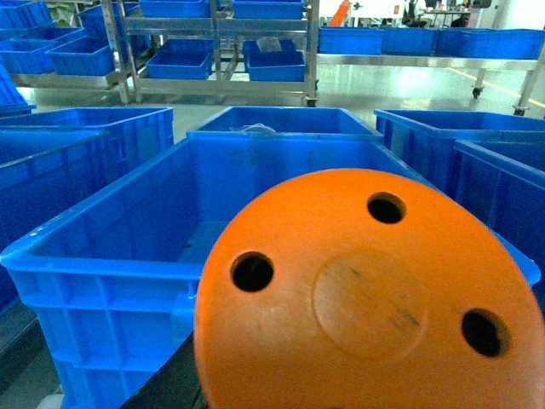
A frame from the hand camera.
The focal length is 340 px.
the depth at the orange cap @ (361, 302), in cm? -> 6.5 cm.
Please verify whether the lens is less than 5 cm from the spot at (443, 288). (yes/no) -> No.
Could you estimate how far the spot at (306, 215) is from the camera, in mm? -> 78 mm.
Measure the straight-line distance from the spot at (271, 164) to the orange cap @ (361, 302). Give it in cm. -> 53.6 cm.
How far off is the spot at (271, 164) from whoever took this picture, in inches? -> 23.3 in.
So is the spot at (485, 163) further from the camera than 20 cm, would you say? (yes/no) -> Yes.
